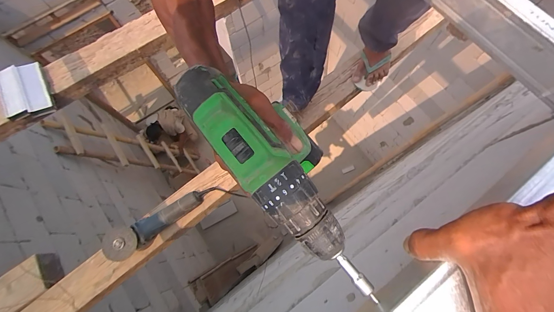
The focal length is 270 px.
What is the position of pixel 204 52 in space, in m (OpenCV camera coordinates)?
(-0.086, -0.123, 0.316)

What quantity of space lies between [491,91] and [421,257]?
7.294 ft

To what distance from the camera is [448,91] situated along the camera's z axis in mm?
2181

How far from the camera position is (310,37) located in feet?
1.92

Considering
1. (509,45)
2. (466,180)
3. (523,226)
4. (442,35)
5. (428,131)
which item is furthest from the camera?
(428,131)

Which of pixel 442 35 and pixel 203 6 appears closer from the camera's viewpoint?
pixel 203 6

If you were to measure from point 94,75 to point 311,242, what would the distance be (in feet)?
3.72

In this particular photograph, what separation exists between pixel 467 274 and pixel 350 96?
85.3 centimetres

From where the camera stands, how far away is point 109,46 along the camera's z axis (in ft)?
3.30

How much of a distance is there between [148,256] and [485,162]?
0.93m

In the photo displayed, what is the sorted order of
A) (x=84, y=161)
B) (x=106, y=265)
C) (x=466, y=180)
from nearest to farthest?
(x=466, y=180) → (x=106, y=265) → (x=84, y=161)

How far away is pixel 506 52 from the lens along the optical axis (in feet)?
1.38

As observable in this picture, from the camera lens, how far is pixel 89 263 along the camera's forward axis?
85.3 cm

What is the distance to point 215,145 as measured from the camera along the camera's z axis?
8.43 inches

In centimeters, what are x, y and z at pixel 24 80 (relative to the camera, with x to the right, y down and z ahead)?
(-91.8, -27.5, 96.9)

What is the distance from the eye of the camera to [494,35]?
420mm

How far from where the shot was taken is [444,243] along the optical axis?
206mm

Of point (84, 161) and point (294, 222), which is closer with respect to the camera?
point (294, 222)

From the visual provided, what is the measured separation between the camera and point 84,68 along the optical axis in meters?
0.99

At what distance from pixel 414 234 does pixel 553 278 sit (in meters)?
0.09

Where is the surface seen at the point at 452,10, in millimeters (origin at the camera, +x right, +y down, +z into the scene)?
(299, -248, 453)

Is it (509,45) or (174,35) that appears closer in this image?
(174,35)

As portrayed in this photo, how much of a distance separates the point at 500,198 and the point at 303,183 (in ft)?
1.31
